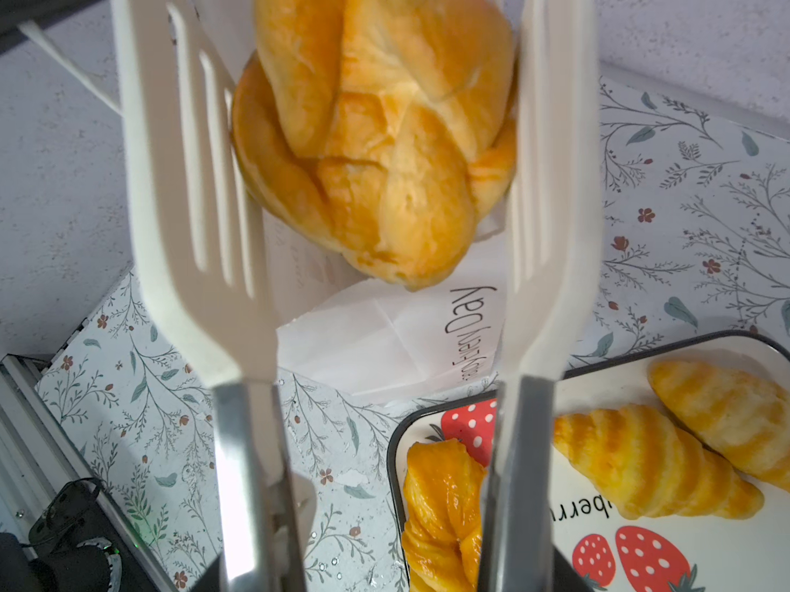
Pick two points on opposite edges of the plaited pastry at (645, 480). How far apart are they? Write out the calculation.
Physical size ≈ 7.7 cm
Endpoints: (621, 515), (682, 430)
Size in pixels = √((682 − 621)² + (515 − 430)²) = 105 px
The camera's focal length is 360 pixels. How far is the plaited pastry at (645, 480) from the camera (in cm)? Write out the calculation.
Distance from the camera = focal length × physical size ÷ size in pixels = 360 × 7.7 ÷ 105 = 26.4 cm
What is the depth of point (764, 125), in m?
0.38
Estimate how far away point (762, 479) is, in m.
0.28
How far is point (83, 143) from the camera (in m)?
0.44
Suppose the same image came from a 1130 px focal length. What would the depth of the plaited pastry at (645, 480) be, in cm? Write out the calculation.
Distance from the camera = focal length × physical size ÷ size in pixels = 1130 × 7.7 ÷ 105 = 82.9 cm
